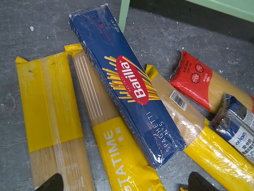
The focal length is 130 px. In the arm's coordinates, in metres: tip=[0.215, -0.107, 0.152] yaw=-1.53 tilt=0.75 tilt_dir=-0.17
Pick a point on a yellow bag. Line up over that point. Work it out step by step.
Yellow bag: at (122, 159)
Going straight down, the gripper lands at: (110, 162)
Error right in the picture ~ 0.017 m
Error up in the picture ~ 0.005 m
Picture right, in the arm's axes = (cos(yaw), sin(yaw)) = (cos(-1.53), sin(-1.53)) = (0.041, -0.999)
Picture up, in the arm's axes = (-sin(yaw), cos(yaw)) = (0.999, 0.041)
Move = error right * picture right + error up * picture up = 0.017 * (0.041, -0.999) + 0.005 * (0.999, 0.041) = (0.006, -0.017) m
Goal = tip + move = (0.215, -0.107) + (0.006, -0.017) = (0.221, -0.124) m
Length of the move = sqrt(0.006**2 + (-0.017)**2) = 0.018 m
Lined up before moving (within 0.02 m)? 0.018 < 0.02, so yes
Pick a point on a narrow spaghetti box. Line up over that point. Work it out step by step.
Narrow spaghetti box: at (129, 89)
Going straight down, the gripper lands at: (110, 162)
Error right in the picture ~ 0.023 m
Error up in the picture ~ 0.106 m
Picture right, in the arm's axes = (cos(yaw), sin(yaw)) = (cos(-1.53), sin(-1.53)) = (0.041, -0.999)
Picture up, in the arm's axes = (-sin(yaw), cos(yaw)) = (0.999, 0.041)
Move = error right * picture right + error up * picture up = 0.023 * (0.041, -0.999) + 0.106 * (0.999, 0.041) = (0.107, -0.019) m
Goal = tip + move = (0.215, -0.107) + (0.107, -0.019) = (0.322, -0.126) m
Length of the move = sqrt(0.107**2 + (-0.019)**2) = 0.109 m
Lined up before moving (within 0.02 m)? 0.109 >= 0.02, so no
